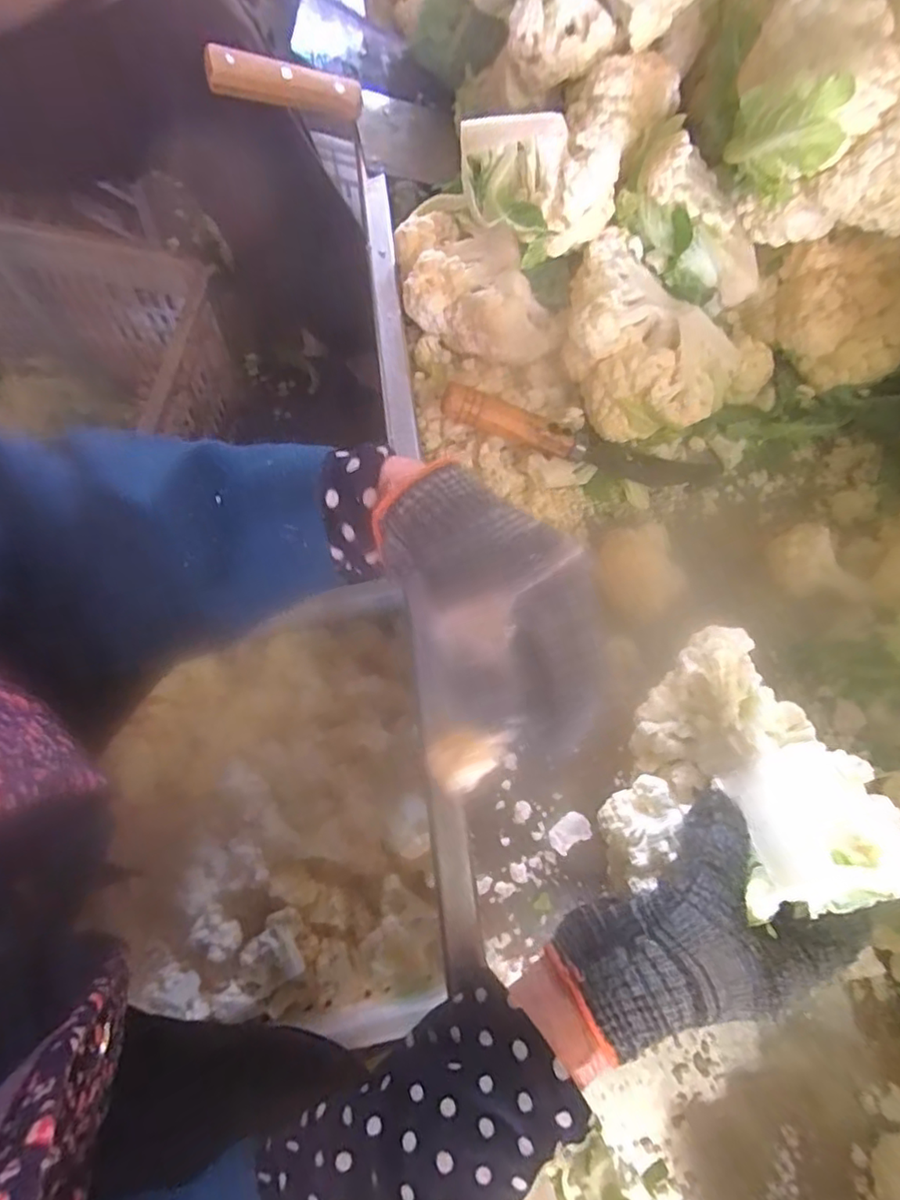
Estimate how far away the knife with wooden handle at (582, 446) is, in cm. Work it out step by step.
Opposite edges: (441, 402), (713, 480)
Physical size ≈ 20.7 cm
Size in pixels = √((713 - 441)² + (480 - 402)²) = 283 px
Focal length ≈ 610 px
Depth = focal length × physical size / size in pixels = 610 × 20.7 / 283 = 44.6 cm
